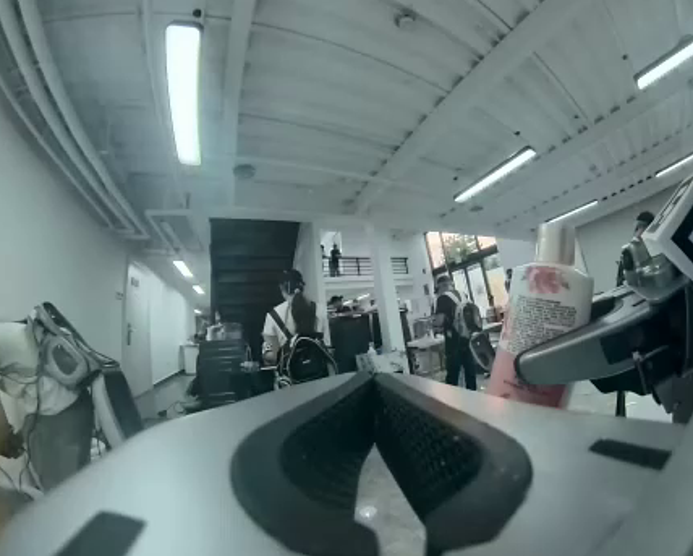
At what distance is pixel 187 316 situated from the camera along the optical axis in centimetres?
516.1

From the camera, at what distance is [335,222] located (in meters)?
3.67

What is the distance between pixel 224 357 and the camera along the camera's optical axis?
2.82 metres

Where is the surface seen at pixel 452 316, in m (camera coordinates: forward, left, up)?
(2.675, -1.220, -0.469)

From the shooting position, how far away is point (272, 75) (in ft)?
4.88

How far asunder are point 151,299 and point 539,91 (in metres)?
6.34

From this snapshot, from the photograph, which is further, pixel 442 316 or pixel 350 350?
pixel 350 350

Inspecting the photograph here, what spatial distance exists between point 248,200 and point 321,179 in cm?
98.3

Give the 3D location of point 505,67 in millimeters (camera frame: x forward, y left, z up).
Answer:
(1222, -1177, 1584)

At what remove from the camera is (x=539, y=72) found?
135.4cm

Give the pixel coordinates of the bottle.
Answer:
[543,316]

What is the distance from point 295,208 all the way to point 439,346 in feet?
9.78

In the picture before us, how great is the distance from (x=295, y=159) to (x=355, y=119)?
0.83 m

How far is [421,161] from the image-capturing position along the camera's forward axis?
274.0cm

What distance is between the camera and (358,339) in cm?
351.2

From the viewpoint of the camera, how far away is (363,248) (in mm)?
5126

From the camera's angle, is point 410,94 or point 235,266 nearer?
point 410,94

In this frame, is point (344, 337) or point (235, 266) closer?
point (344, 337)
